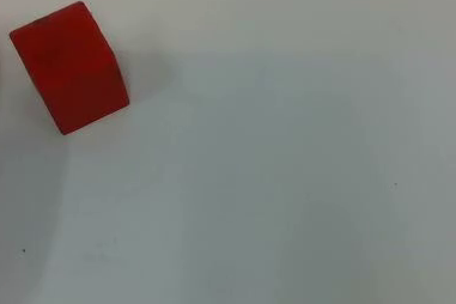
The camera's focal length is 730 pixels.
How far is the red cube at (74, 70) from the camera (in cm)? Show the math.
Actual size ≈ 6.6 cm
Opposite edges: (47, 15), (97, 117)
Apparent size = √((97 - 47)² + (117 - 15)²) = 114 px
Depth = focal length × actual size / apparent size = 730 × 6.6 / 114 = 42.3 cm
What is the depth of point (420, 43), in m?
0.483
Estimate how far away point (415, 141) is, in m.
0.454
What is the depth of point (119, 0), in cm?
50.5
